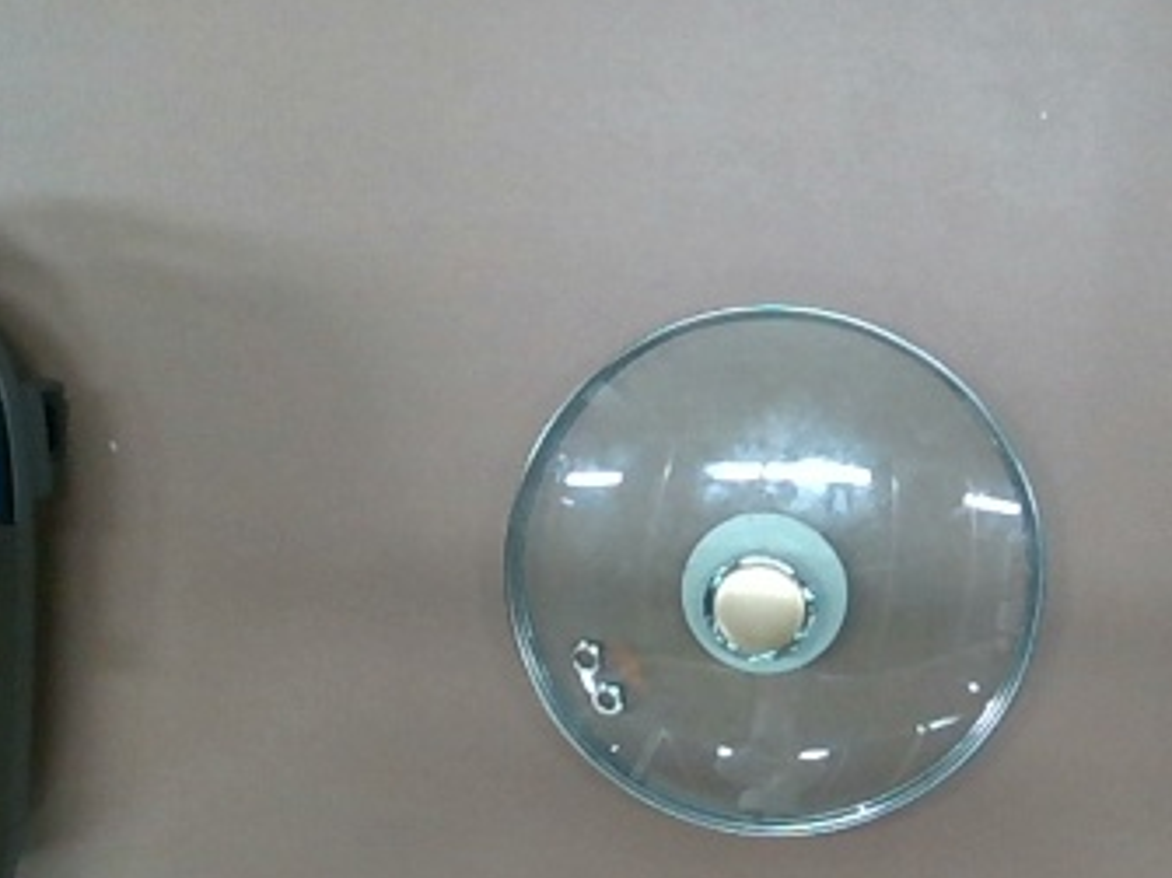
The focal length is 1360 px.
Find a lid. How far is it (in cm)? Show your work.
Location: (774, 540)
Endpoints: (509, 570), (1040, 570)
Apparent size = 1040 - 509 = 531 px
Actual size: about 23.7 cm
Distance = focal length * actual size / apparent size = 1360 * 23.7 / 531 = 60.7 cm
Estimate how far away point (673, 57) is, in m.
0.575
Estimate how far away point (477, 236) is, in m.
0.595
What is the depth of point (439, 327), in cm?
60.3
